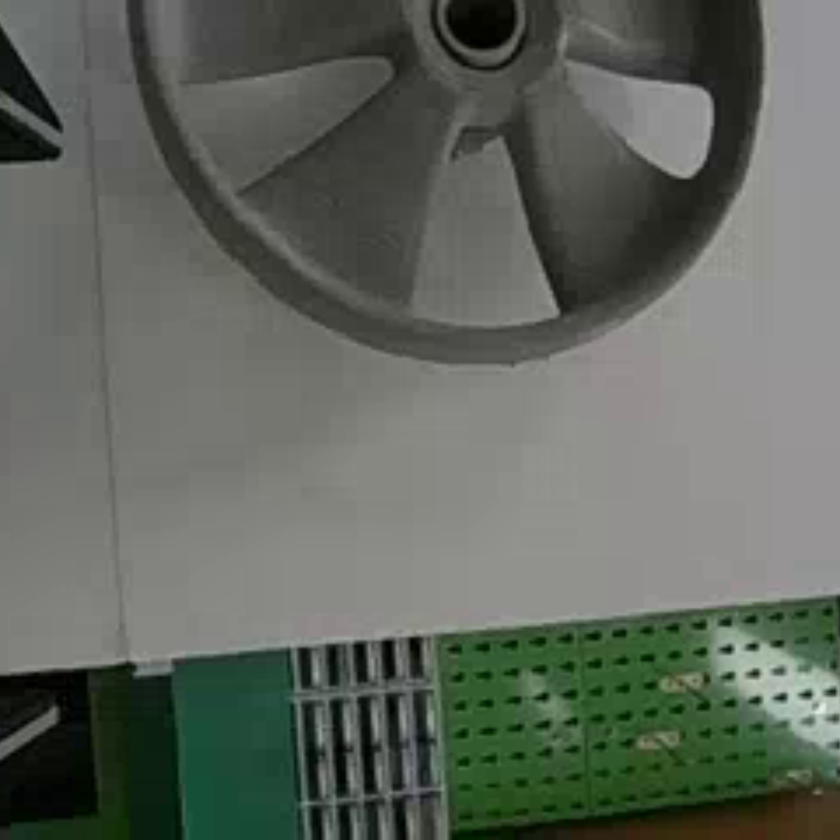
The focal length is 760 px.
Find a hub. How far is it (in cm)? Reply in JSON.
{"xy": [491, 40], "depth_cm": 32.8}
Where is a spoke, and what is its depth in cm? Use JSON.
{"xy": [250, 40], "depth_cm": 32.5}
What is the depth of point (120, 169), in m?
0.413
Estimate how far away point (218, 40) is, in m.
0.322
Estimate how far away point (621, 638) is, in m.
1.336
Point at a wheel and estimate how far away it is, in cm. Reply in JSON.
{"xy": [320, 229], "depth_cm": 32.5}
